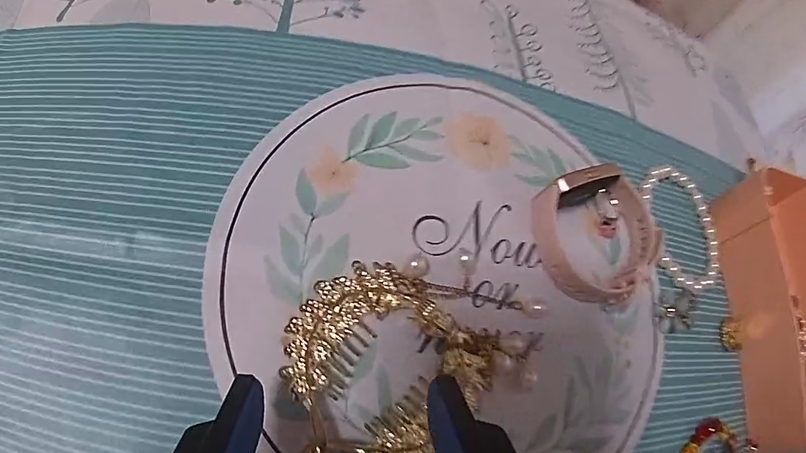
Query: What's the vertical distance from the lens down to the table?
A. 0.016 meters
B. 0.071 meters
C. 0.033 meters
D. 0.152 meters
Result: D
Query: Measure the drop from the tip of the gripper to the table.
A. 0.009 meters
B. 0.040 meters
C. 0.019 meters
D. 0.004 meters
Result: C
